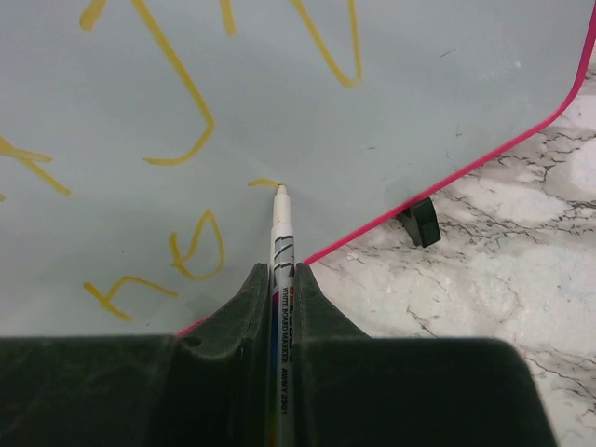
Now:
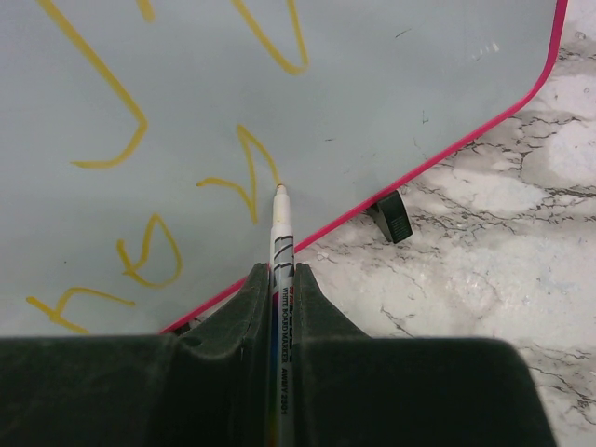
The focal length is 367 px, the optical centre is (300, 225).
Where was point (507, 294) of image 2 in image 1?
[528, 300]
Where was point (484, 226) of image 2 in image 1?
[508, 235]
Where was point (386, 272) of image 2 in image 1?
[413, 274]
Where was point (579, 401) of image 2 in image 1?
[595, 405]
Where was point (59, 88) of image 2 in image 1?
[145, 91]
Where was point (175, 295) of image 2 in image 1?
[215, 288]
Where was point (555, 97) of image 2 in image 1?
[579, 114]
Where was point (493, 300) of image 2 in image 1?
[514, 305]
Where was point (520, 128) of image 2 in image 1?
[544, 142]
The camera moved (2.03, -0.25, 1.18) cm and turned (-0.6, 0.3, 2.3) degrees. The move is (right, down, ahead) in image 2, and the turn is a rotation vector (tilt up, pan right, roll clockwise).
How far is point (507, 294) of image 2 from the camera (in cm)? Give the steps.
In image 1: (528, 300)
Lens distortion: small
With the camera's turn undone = (528, 300) rotated by (0.6, -0.3, -2.3) degrees = (528, 287)
Parallax in x = 528 - 507 = 21 px
Pixels from centre = 528 - 300 = 228 px
Depth = (focal length * move right - pixels from centre * move ahead) / parallax = (367 * 2.03 - 228 * 1.18) / 21 = (745.01 - 269.04) / 21 = 475.97 / 21 = 22.7 cm
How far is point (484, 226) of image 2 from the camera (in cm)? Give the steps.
In image 1: (508, 235)
Lens distortion: small
With the camera's turn undone = (508, 235) rotated by (0.6, -0.3, -2.3) degrees = (506, 223)
Parallax in x = 506 - 484 = 22 px
Pixels from centre = 506 - 300 = 206 px
Depth = (focal length * move right - pixels from centre * move ahead) / parallax = (367 * 2.03 - 206 * 1.18) / 22 = (745.01 - 243.08) / 22 = 501.93 / 22 = 22.8 cm
